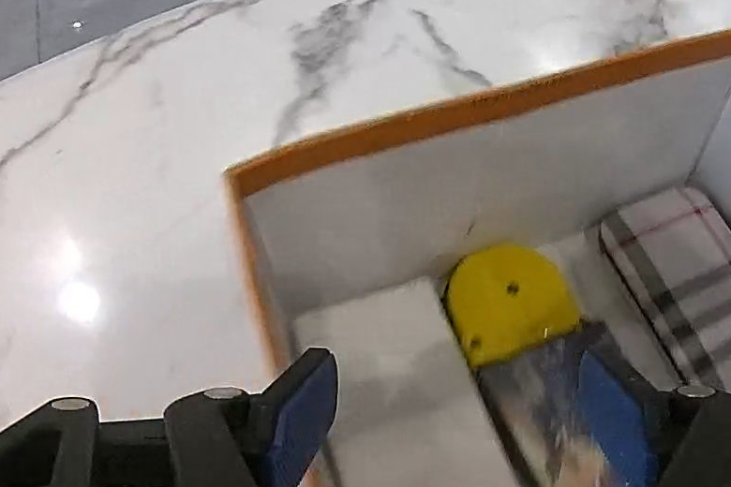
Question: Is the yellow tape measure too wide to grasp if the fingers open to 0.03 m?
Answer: Yes

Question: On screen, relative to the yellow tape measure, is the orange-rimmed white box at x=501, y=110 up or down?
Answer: Up

